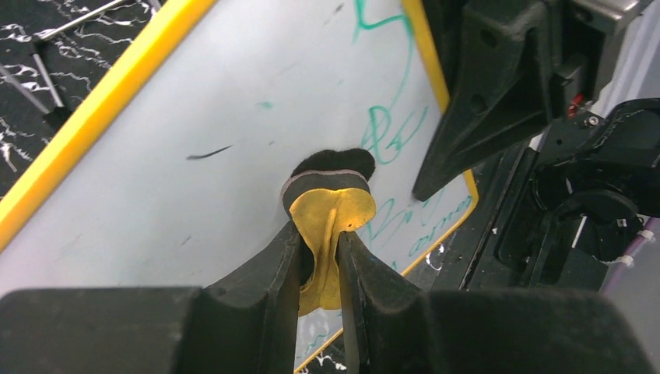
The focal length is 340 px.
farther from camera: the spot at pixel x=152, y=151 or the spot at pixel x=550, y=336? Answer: The spot at pixel x=152, y=151.
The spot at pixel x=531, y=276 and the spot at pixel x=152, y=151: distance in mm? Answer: 381 millimeters.
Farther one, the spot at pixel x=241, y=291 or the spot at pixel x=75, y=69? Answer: The spot at pixel x=75, y=69.
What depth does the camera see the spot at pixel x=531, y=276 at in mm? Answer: 351 millimeters.
